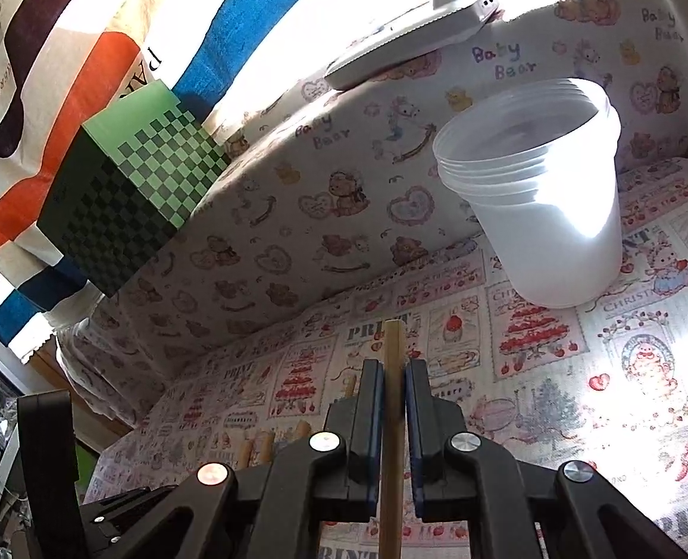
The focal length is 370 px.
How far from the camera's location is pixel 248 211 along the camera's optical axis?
0.960 ft

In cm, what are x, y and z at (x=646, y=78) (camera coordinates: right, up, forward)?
(20.2, 14.2, 15.8)

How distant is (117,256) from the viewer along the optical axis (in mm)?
318

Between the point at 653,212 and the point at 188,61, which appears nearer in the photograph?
the point at 653,212

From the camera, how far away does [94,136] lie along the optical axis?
230 mm

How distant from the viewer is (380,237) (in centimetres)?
29.1

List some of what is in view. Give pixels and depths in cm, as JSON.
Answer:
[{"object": "white cup", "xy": [543, 207], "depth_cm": 13.7}]

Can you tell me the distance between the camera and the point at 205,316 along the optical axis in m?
0.389

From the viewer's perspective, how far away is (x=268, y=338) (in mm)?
362

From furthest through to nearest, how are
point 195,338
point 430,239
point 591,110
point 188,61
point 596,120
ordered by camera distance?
point 195,338 > point 188,61 > point 430,239 > point 591,110 > point 596,120

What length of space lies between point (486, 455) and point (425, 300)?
0.626ft

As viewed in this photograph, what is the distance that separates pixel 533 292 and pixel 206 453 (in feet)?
0.969

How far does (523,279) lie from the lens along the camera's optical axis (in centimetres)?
18.7

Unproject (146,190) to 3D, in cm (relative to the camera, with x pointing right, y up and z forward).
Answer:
(-16.8, 7.2, 26.8)

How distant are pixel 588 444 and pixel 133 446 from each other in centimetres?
54.0

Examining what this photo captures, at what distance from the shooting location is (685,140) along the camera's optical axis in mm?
172

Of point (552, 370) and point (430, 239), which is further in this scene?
point (430, 239)

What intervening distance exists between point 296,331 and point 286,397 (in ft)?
0.259
